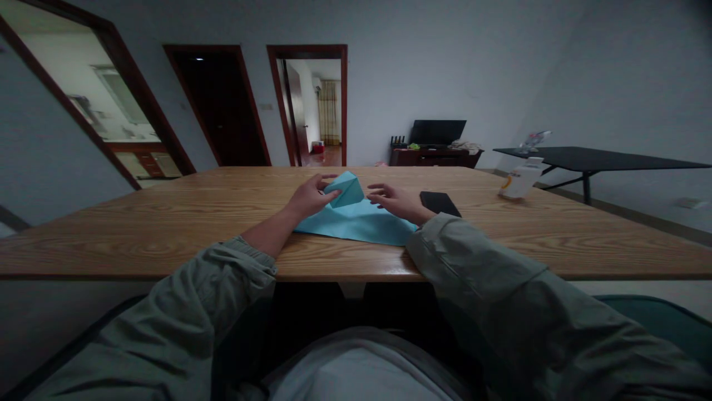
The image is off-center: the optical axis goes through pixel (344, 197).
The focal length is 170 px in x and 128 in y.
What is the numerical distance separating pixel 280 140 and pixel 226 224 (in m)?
2.429

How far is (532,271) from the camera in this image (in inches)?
8.06

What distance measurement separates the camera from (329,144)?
17.515 feet

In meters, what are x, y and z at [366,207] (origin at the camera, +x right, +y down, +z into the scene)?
(0.058, 0.034, 0.460)

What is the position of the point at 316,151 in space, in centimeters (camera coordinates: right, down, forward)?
(-61.3, -138.0, 386.4)

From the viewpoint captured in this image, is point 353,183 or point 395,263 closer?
point 395,263

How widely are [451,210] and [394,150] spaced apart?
2179 millimetres

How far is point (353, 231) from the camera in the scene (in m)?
0.366

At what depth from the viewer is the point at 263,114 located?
223.7 centimetres

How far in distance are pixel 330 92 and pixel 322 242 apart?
18.458ft

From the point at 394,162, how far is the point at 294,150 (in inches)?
58.08

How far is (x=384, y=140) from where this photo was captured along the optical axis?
2.458 metres

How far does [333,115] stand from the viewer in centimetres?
498.3

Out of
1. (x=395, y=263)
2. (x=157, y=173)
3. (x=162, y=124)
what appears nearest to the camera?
(x=395, y=263)

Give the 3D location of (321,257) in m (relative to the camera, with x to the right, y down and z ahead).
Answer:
(-0.040, 0.135, 0.299)

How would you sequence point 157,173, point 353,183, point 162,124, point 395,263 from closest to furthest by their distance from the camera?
point 395,263 < point 353,183 < point 162,124 < point 157,173

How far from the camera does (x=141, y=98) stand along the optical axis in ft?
5.187

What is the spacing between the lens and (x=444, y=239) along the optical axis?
26.8 centimetres

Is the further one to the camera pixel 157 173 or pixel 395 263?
pixel 157 173

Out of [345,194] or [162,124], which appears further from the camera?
[162,124]

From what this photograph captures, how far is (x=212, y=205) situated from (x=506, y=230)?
715 mm

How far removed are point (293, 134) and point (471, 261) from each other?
2.715 meters

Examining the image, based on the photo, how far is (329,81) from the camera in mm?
4469
